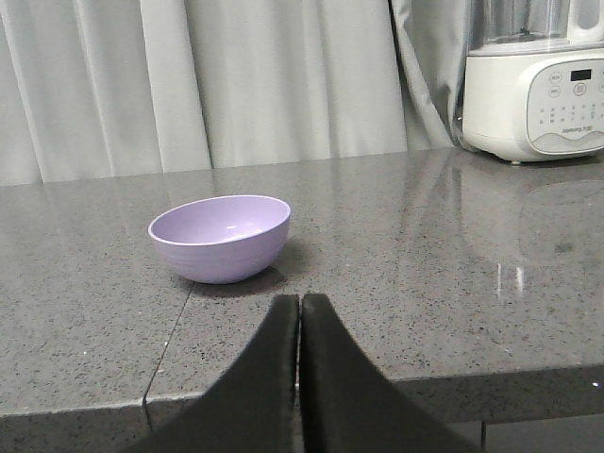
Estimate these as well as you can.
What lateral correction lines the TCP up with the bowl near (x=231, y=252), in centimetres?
left by 5.5

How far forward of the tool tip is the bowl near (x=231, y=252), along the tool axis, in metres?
0.253

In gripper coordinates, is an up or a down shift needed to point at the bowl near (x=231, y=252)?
down

